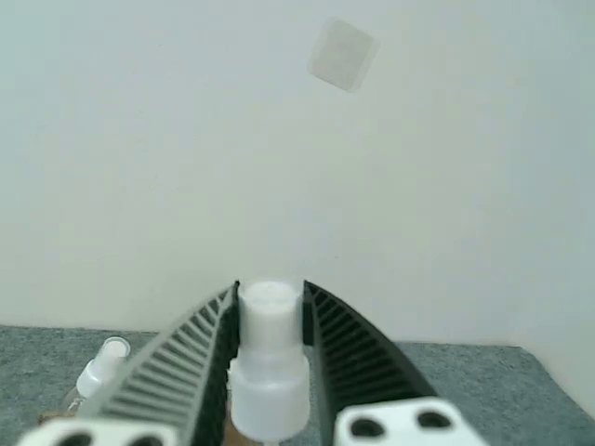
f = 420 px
The camera's distance to point (95, 44) comes out to fourteen inches.
Of point (578, 360) and point (157, 382), the lower depth value goes to point (157, 382).
Measured from the camera, point (591, 247) is twenty-seven inches away.
Along the camera's viewing axis, point (304, 172) is nineteen inches out.
The camera is separated from point (248, 251) by twenty inches.
The distance from the camera to point (461, 127) is twenty-one inches.
